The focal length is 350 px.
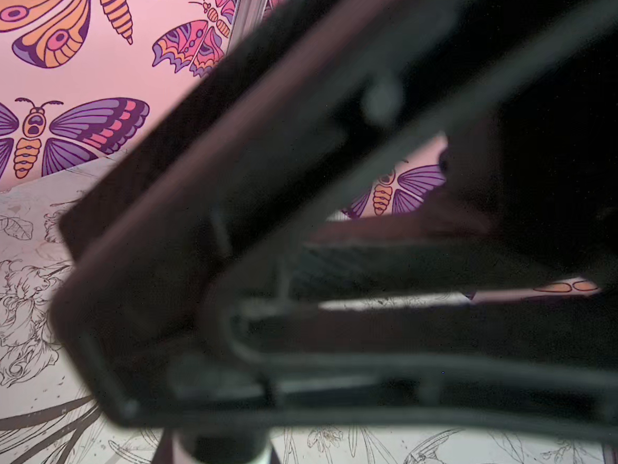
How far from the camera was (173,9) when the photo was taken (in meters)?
0.481

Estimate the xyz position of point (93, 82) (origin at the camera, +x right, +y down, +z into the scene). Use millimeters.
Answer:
(-289, -190, 421)

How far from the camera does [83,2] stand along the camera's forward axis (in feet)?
1.175

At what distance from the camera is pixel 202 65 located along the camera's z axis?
0.602 m

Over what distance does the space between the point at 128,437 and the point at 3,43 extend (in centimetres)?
38.5

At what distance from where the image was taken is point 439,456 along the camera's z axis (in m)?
0.404

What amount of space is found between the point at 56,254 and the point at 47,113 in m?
0.177

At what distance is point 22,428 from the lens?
0.233 meters

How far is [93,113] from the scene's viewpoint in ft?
1.457

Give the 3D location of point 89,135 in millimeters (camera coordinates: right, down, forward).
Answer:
(-319, -133, 457)

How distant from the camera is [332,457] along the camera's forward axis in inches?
13.63

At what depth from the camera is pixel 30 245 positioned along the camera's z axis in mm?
334

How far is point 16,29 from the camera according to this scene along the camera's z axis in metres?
0.306

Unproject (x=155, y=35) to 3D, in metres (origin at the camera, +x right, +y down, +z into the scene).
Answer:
(-0.223, -0.270, 0.477)

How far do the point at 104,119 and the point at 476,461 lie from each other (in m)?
0.593
